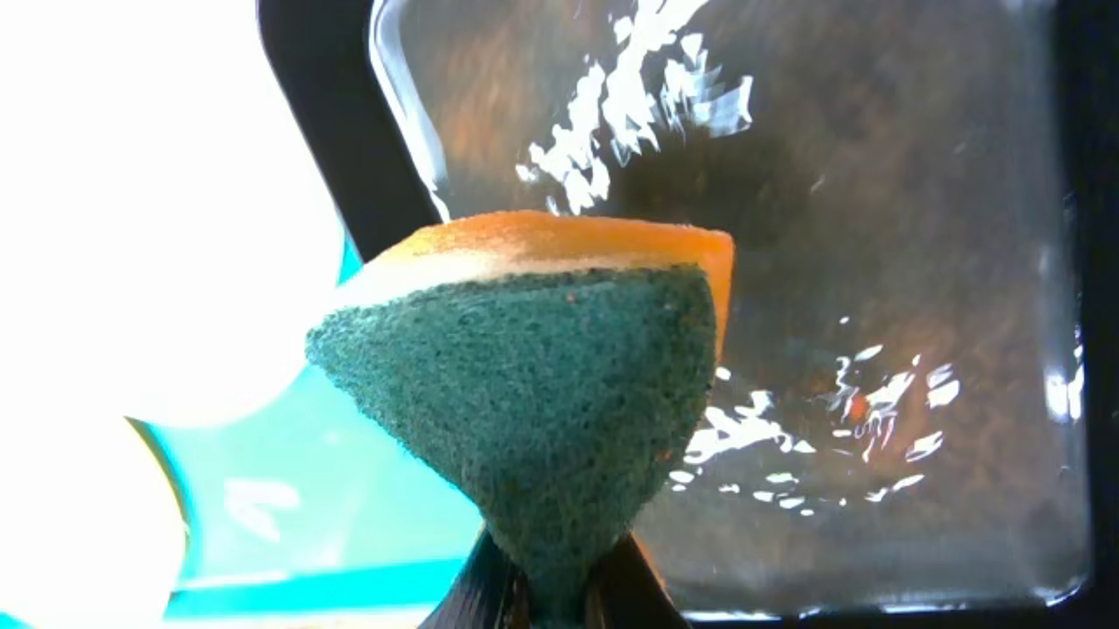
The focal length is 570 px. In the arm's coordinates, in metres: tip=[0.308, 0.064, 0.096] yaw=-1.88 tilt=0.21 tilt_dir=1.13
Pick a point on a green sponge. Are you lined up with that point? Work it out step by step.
Green sponge: at (530, 376)
Where the gripper would land: (619, 300)
Error right in the image ~ 0.001 m
Error up in the image ~ 0.037 m (measured in the arm's xy plane; from this camera angle, the point appears below the landing spot)
Image right, in the arm's axes = (cos(yaw), sin(yaw)) = (cos(-1.88), sin(-1.88)) = (-0.304, -0.953)
Image up, in the arm's axes = (-sin(yaw), cos(yaw)) = (0.953, -0.304)
Move = error right * image right + error up * image up = 0.001 * (-0.304, -0.953) + 0.037 * (0.953, -0.304) = (0.035, -0.012) m
Target = tip + move = (0.308, 0.064) + (0.035, -0.012) = (0.343, 0.052) m
Distance to move = sqrt(0.035**2 + (-0.012)**2) = 0.037 m
Lined up (within 0.02 m)? 0.037 >= 0.02, so no
